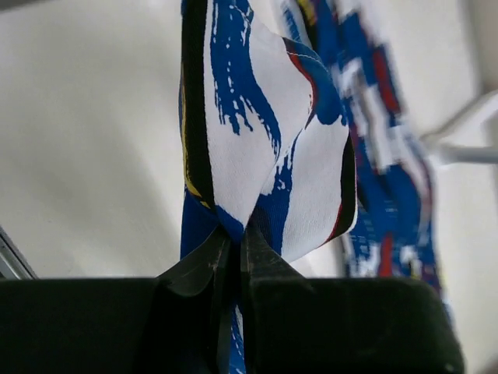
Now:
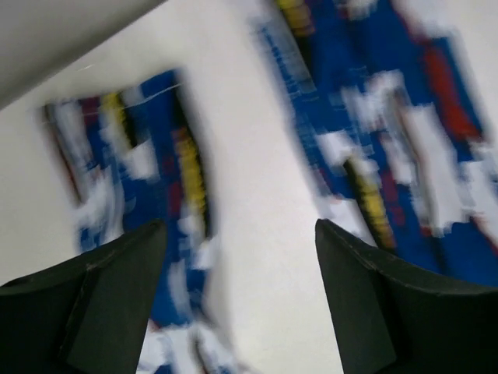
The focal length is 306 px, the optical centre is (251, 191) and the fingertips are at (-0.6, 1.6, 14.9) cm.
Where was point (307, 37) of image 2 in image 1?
[314, 22]
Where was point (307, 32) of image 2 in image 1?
[313, 20]
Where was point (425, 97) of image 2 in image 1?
[373, 79]
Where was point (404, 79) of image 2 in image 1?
[362, 65]
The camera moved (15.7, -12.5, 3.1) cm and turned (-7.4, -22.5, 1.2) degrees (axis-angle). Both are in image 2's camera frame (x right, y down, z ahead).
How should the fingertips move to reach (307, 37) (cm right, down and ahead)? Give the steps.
Match in image 1: (314, 22)
Lens distortion: small
Corrected for the turn = (314, 22) rotated by (7.4, 22.5, -1.2) degrees = (468, -78)
Parallax in x = 468 - 307 = 161 px
Pixels from centre = 468 - 251 = 217 px
Depth = (focal length · move right - pixels from centre · move ahead) / parallax = (306 · 15.7 - 217 · 3.1) / 161 = (4804.2 - 672.7) / 161 = 4131.5 / 161 = 25.7 cm
Right of the camera ≈ 4.8 cm
Down from the camera ≈ -13.1 cm
Offset = (right, down, depth) - fingertips = (4.8, -13.1, 25.7) - (-0.6, 1.6, 14.9) = (5.4, -14.7, 10.8) cm
Between the fingers? no
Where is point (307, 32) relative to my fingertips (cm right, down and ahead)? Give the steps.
Match in image 1: (313, 20)
Lens distortion: small
Corrected for the turn = (313, 20) rotated by (7.4, 22.5, -1.2) degrees = (466, -80)
Parallax in x = 466 - 307 = 159 px
Pixels from centre = 466 - 251 = 215 px
Depth = (focal length · move right - pixels from centre · move ahead) / parallax = (306 · 15.7 - 215 · 3.1) / 159 = (4804.2 - 666.5) / 159 = 4137.7 / 159 = 26.0 cm
Right of the camera ≈ 4.9 cm
Down from the camera ≈ -13.7 cm
Offset = (right, down, depth) - fingertips = (4.9, -13.7, 26.0) - (-0.6, 1.6, 14.9) = (5.5, -15.3, 11.1) cm
Between the fingers? no
